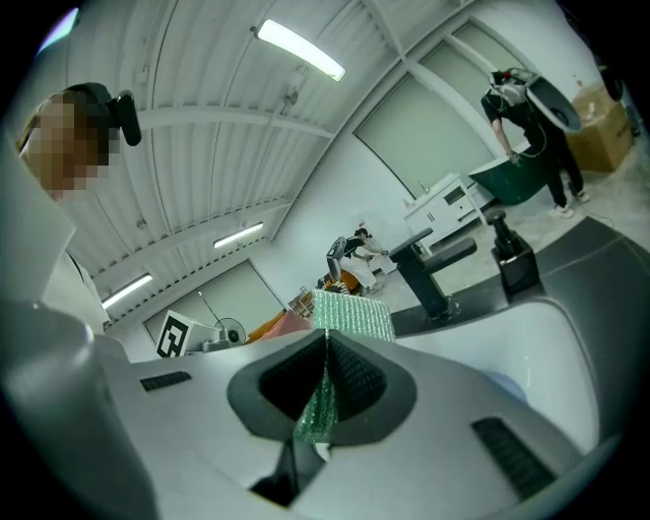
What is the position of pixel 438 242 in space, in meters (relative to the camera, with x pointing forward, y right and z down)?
(2.172, 1.834, -0.249)

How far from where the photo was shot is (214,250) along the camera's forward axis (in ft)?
10.875

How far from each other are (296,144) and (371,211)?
72.72 inches

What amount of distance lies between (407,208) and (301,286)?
392.3cm

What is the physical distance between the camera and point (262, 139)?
5.767 feet

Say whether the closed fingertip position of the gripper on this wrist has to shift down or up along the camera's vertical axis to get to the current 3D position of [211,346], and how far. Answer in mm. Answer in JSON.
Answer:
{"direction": "down", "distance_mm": 50}

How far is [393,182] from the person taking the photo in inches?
95.01

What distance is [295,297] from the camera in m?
4.783

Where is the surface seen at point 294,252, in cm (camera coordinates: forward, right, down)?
(467.8, -97.9, -15.9)

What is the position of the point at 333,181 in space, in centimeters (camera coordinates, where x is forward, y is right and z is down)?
(301.4, 16.6, -159.6)

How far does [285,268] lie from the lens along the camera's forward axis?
16.295 feet

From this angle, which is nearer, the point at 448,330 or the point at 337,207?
the point at 448,330

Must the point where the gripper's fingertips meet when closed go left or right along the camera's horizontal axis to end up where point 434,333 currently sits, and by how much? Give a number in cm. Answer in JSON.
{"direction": "right", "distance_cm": 23.9}

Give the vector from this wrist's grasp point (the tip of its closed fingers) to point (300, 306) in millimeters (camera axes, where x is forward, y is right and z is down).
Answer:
(4037, -707, 1308)

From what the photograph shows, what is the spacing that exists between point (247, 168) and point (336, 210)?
194.1cm

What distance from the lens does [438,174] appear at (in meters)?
1.981

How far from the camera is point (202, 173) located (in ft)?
5.001

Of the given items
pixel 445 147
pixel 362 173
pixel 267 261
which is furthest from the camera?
pixel 267 261

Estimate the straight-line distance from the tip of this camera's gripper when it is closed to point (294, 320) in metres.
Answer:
1.365

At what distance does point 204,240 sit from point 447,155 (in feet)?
15.370

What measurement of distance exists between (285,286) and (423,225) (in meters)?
4.094

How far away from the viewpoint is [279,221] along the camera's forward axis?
430.1 cm

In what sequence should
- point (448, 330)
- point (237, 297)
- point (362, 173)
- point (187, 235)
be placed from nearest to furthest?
point (448, 330), point (187, 235), point (362, 173), point (237, 297)

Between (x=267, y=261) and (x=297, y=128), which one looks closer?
(x=297, y=128)

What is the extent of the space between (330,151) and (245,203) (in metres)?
1.992

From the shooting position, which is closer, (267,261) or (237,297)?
(237,297)

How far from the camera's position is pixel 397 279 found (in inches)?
92.45
